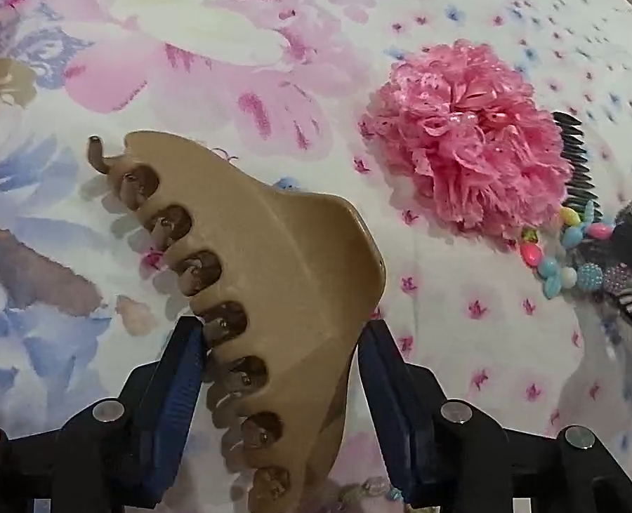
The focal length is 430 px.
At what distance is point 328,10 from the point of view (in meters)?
0.201

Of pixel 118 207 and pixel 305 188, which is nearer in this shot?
pixel 118 207

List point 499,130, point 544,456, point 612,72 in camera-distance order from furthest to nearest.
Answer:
point 612,72, point 499,130, point 544,456

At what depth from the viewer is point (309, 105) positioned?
6.66 inches

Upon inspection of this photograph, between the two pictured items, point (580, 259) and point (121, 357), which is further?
point (580, 259)

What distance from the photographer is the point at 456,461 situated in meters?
0.071

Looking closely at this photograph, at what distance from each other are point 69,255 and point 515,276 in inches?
6.85

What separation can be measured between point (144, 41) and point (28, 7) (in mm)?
56

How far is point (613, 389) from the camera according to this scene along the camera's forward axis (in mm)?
171

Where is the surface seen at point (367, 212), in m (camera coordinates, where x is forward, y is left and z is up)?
(0.165, -0.020, 0.016)

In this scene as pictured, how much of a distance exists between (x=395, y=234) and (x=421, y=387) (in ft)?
0.275

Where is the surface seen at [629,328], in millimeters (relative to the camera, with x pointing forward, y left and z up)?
(191, -173, -43)

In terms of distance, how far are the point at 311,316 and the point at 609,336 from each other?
6.67 inches

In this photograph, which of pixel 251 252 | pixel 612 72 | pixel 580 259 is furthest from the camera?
pixel 612 72

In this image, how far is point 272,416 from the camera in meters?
0.110

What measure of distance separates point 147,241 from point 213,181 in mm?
32

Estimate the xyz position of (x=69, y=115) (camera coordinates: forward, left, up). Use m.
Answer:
(0.125, 0.084, 0.047)

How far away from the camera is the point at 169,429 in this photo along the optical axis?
79 millimetres

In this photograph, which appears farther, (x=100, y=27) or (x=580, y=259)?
(x=580, y=259)

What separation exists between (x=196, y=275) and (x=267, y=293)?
2.0cm

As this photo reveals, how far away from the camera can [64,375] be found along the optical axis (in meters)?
0.109

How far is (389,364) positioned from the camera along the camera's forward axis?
0.100m

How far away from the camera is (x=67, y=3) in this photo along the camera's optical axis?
13.4 cm
